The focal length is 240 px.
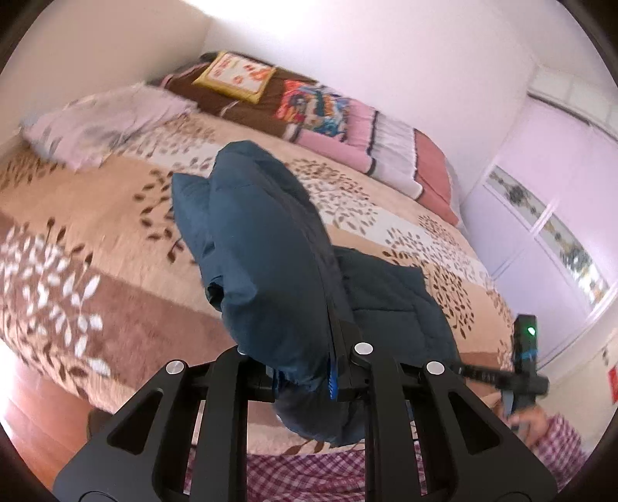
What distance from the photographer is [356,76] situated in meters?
1.224

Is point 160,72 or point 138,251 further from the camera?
point 160,72

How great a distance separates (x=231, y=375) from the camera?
0.063m

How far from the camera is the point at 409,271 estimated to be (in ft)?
1.520

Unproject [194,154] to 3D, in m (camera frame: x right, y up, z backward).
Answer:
(-0.303, 0.257, -0.565)

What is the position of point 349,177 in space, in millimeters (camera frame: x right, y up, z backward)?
(185, 295, -942)

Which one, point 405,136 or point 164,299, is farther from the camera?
point 405,136

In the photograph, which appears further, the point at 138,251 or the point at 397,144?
the point at 397,144

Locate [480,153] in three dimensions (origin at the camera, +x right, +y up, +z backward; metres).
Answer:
(1.586, 0.853, -1.581)

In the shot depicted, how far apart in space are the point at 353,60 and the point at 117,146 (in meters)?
1.435

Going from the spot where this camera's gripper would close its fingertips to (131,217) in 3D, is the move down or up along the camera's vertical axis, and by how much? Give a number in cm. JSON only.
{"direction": "up", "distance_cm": 8.8}

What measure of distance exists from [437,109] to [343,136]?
0.981 meters

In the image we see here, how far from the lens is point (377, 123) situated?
126.7 centimetres

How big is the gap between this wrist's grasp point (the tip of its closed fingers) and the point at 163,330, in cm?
22.2

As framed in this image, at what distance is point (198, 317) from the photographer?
28.1 centimetres

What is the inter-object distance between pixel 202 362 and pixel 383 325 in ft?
0.884

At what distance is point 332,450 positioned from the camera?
22.7cm

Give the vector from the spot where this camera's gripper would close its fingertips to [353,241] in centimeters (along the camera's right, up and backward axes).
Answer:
(12.1, 5.0, -45.2)

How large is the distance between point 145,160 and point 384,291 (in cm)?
60.6

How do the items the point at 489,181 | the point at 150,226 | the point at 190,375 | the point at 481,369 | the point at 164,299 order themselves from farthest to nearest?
1. the point at 489,181
2. the point at 150,226
3. the point at 164,299
4. the point at 481,369
5. the point at 190,375

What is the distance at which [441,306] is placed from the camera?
1.807ft

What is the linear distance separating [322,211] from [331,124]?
0.657m

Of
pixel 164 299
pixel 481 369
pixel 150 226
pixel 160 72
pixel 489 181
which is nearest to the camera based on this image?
pixel 481 369

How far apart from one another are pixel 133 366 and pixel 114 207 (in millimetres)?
285

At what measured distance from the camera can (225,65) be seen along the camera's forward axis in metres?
0.890

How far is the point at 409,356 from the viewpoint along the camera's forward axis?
12.50 inches

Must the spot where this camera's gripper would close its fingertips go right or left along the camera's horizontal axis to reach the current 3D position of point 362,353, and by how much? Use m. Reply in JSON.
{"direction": "right", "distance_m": 0.020}
